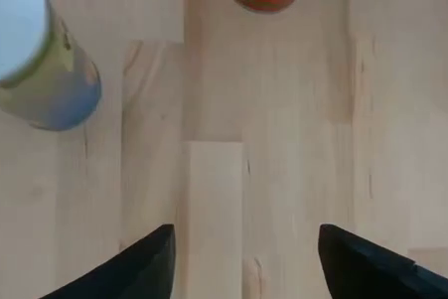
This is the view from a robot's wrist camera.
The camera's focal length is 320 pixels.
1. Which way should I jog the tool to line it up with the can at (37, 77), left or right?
left
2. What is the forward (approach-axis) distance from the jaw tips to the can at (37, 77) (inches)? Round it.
3 in
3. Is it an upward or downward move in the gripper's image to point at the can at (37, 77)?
up
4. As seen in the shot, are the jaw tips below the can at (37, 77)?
yes
